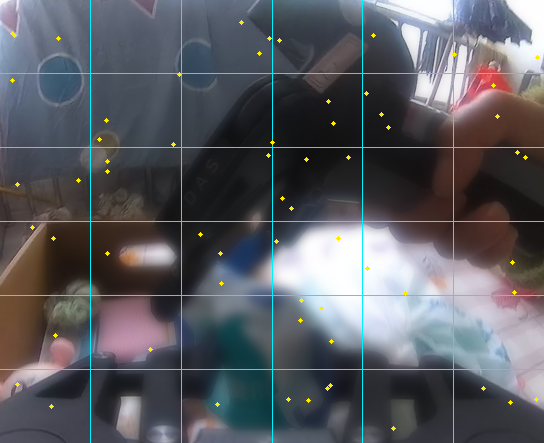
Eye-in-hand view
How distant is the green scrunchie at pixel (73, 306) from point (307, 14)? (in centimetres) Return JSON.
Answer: {"value_cm": 36}
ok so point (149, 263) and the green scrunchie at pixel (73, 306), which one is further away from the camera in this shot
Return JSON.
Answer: {"value": "point (149, 263)"}
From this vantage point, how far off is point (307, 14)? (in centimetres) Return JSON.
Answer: {"value_cm": 14}
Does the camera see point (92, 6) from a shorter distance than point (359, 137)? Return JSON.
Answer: {"value": false}
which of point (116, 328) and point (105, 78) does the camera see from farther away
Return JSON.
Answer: {"value": "point (105, 78)"}
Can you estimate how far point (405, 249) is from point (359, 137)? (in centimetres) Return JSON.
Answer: {"value_cm": 50}
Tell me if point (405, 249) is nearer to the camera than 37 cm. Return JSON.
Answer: {"value": false}
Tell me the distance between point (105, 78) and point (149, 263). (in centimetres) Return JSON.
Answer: {"value_cm": 111}
